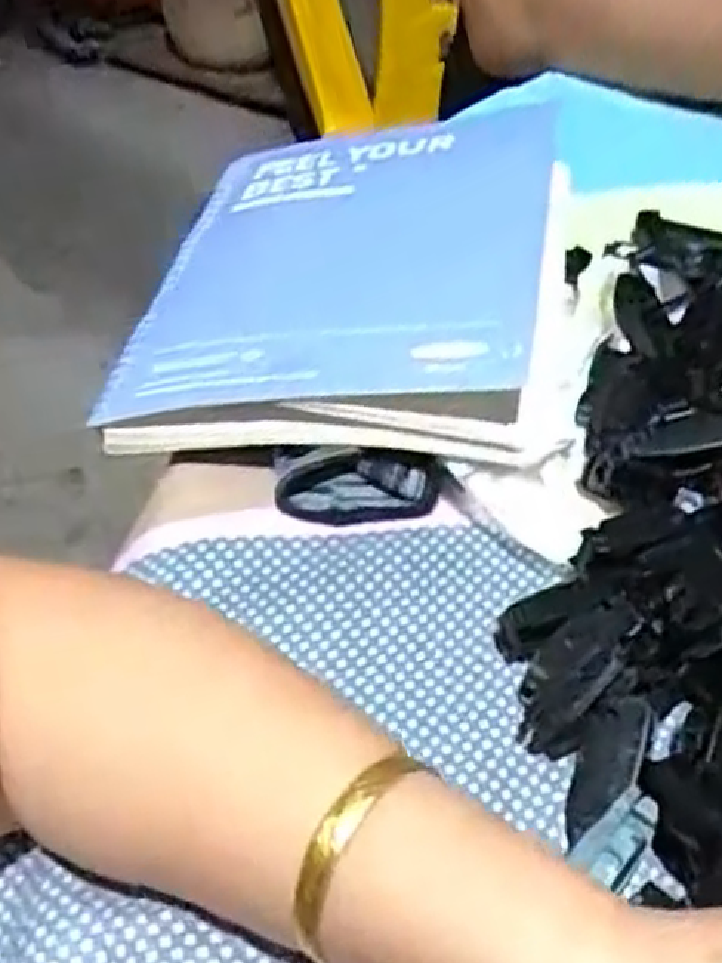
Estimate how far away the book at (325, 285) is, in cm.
49.6
